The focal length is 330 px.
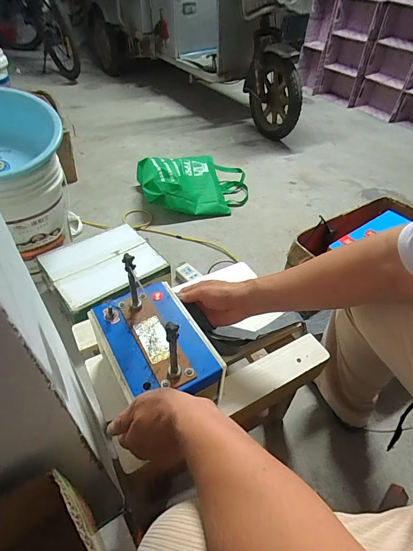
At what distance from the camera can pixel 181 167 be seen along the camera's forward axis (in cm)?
135.5

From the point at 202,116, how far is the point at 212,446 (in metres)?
1.973

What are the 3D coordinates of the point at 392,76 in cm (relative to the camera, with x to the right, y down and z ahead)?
(110.4, -118.0, 195.7)

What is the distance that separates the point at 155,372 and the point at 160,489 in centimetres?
15.9

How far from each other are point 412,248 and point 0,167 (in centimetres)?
98.2

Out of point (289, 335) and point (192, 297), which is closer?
point (192, 297)

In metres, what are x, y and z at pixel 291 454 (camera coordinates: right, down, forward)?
(0.184, 0.386, 0.711)

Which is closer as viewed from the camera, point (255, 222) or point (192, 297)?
point (192, 297)

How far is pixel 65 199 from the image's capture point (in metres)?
1.040

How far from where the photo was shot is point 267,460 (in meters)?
0.247

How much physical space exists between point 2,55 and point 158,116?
814mm

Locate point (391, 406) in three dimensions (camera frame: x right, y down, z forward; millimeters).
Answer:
(441, 314, 787)

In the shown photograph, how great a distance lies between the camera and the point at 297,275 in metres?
0.473

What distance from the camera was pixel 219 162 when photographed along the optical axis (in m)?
1.470

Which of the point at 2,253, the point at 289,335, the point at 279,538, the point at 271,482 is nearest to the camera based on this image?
the point at 279,538

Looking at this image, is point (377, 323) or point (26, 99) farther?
point (26, 99)

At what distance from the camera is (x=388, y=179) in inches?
59.99

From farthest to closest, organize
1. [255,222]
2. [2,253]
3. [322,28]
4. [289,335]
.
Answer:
[322,28]
[255,222]
[289,335]
[2,253]

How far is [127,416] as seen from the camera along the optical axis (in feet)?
1.162

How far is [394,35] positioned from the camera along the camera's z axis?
6.024 ft

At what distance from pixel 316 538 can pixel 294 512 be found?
0.057 ft

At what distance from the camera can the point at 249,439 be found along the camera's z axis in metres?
0.270

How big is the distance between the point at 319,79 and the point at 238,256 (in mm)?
1699
